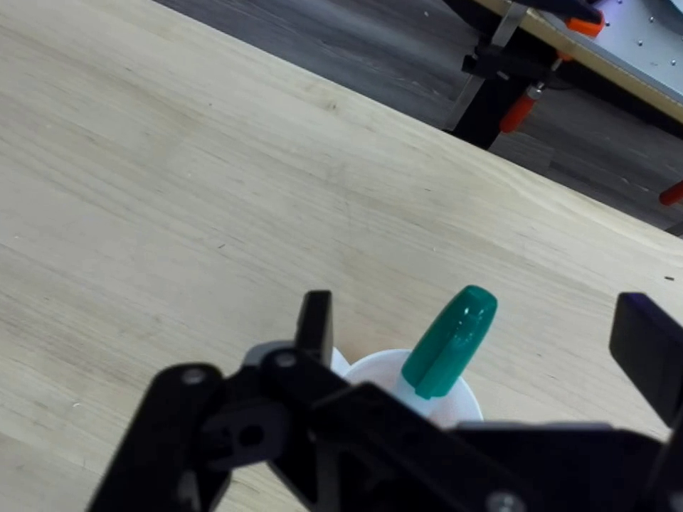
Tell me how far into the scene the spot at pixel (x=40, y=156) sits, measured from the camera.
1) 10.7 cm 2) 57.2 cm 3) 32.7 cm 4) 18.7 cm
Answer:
3
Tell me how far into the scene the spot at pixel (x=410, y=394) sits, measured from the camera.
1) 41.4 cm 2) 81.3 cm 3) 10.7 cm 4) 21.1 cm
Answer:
4
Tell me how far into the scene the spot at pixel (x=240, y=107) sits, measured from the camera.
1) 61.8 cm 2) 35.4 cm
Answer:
2
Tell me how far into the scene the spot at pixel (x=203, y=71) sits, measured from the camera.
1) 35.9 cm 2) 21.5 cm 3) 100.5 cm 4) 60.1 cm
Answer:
1
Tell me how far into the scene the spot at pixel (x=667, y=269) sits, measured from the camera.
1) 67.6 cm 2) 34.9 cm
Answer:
2
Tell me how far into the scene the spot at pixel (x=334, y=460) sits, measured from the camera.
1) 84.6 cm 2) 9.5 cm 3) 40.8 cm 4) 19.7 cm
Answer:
2
